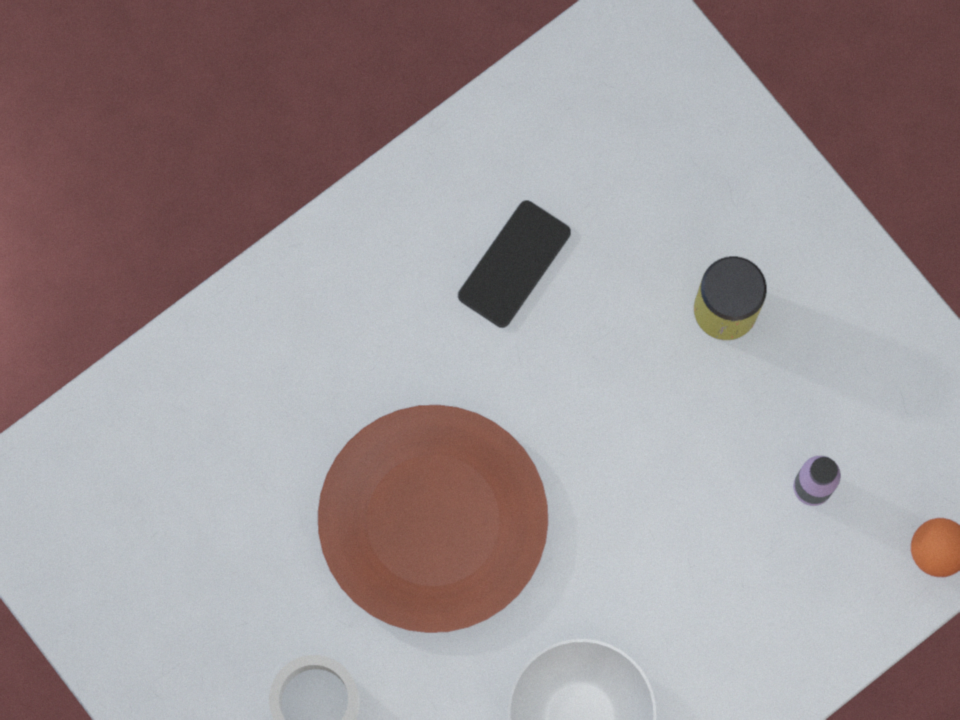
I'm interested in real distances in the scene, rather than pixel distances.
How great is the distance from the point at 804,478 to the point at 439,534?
41.3cm

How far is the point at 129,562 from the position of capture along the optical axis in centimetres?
335.0

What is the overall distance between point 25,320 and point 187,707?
111.6 centimetres

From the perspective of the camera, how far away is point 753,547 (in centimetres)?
335.8

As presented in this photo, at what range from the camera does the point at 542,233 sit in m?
3.424

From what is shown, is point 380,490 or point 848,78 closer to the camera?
point 380,490

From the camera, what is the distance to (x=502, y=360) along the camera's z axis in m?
3.401

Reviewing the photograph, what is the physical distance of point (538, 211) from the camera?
343.0 cm

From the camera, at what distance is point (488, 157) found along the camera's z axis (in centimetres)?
345.1

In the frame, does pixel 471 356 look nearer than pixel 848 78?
Yes

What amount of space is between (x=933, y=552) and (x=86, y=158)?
1.579 meters

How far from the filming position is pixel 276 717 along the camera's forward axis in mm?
3267

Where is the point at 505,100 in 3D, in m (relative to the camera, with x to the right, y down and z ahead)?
(0.030, -0.301, 3.466)

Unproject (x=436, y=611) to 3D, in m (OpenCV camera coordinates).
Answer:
(-0.048, 0.280, 3.327)

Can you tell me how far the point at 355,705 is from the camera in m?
3.270

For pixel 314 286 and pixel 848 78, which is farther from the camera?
pixel 848 78

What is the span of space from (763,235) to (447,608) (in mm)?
564
